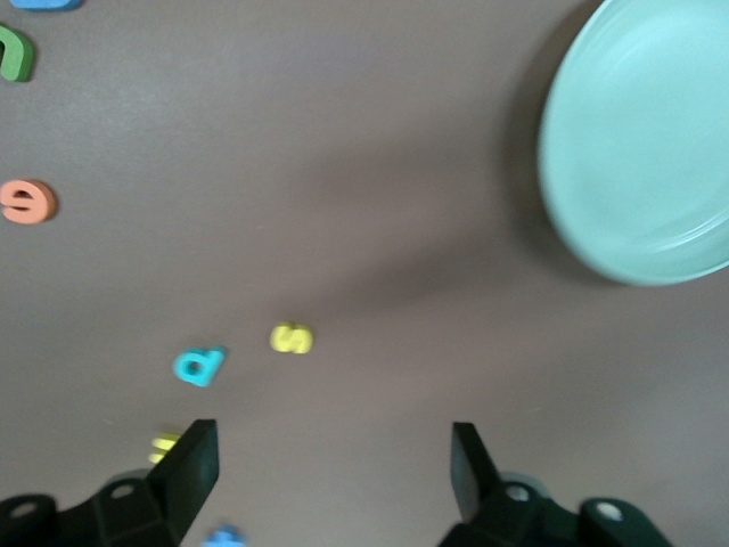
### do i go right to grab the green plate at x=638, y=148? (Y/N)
Y

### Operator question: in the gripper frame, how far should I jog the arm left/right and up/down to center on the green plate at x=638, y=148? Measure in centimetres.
It's 18.8 centimetres right and 12.7 centimetres up in the gripper's frame.

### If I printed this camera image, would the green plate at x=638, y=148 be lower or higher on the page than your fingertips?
In the camera image, the green plate at x=638, y=148 appears higher than the fingertips.

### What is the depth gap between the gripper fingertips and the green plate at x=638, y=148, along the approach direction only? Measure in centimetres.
Roughly 13.4 centimetres ahead of the tips.

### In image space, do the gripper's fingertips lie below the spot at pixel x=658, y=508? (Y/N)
N.

